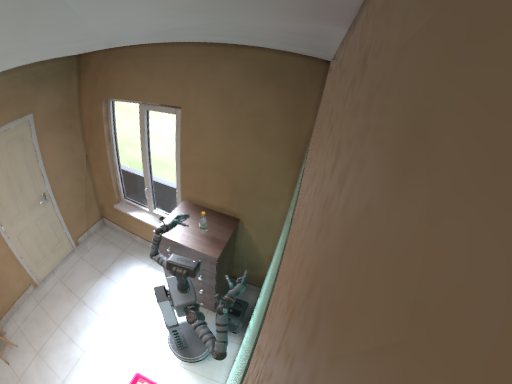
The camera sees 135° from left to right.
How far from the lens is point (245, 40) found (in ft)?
3.30

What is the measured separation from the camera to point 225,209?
2055 millimetres

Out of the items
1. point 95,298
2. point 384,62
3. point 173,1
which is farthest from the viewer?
point 95,298

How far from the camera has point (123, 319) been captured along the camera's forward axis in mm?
1869

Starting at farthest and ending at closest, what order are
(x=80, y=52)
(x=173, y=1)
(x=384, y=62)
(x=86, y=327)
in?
1. (x=86, y=327)
2. (x=80, y=52)
3. (x=173, y=1)
4. (x=384, y=62)

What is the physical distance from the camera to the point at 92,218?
8.928 ft

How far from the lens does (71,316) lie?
1623 millimetres

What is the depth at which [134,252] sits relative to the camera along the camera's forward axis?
2.70 metres

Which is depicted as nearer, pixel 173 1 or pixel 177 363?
pixel 173 1

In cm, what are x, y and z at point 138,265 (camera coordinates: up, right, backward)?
(-99.8, -159.5, -254.3)

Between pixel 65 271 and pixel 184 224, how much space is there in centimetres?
241.6

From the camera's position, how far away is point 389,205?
0.07 m

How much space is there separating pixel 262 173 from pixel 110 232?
272.5cm

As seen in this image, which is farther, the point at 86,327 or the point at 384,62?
the point at 86,327

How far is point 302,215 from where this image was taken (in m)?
0.41

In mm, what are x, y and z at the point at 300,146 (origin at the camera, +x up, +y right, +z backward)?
(333, 326, -1547)

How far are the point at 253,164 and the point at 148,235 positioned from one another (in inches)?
76.96

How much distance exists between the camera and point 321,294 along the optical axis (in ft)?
0.36

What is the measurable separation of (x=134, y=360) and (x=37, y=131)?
2.69m

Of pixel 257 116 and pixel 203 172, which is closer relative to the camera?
pixel 257 116

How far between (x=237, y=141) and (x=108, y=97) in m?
1.56

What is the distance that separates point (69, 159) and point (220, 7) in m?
2.88

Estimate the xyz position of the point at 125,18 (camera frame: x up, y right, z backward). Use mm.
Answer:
(517, -389, -417)
